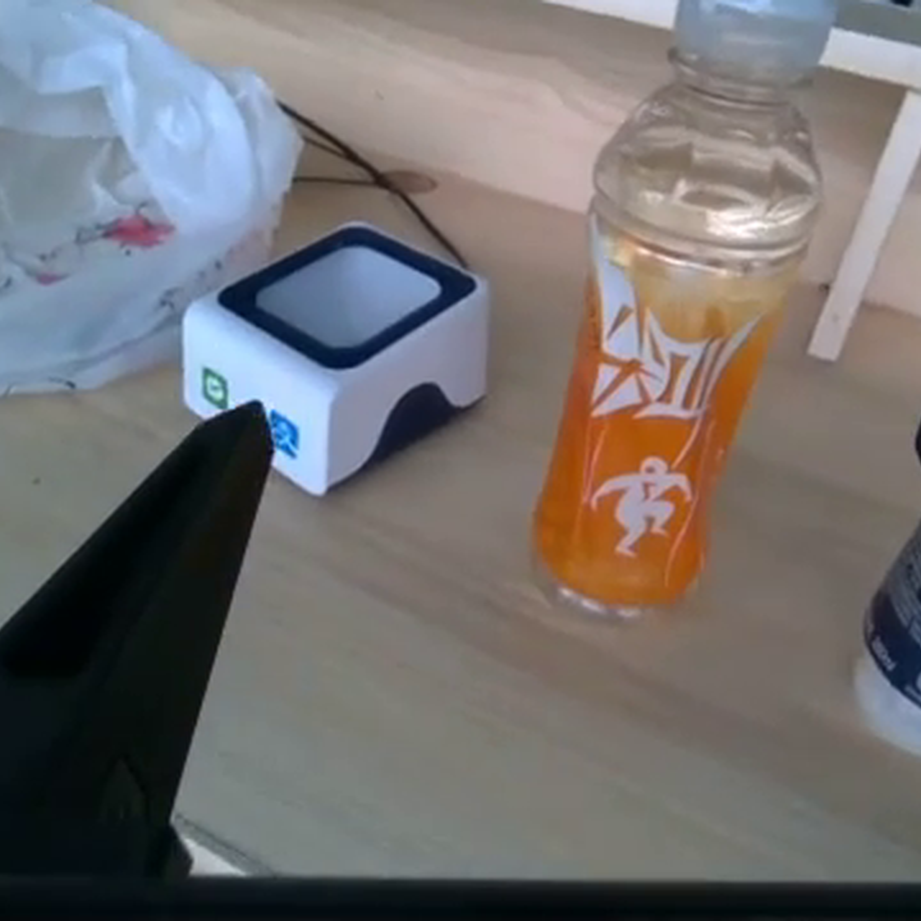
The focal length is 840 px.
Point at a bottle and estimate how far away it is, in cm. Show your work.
Position in the image: (692, 333)
Endpoints: (586, 284), (781, 317)
Size in pixels = √((781 − 586)² + (317 − 284)²) = 198 px
True size ≈ 5.9 cm
Depth = focal length × true size / size in pixels = 840 × 5.9 / 198 = 25.0 cm
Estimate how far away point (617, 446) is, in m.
0.274
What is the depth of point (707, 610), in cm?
33.5
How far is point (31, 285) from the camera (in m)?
0.466
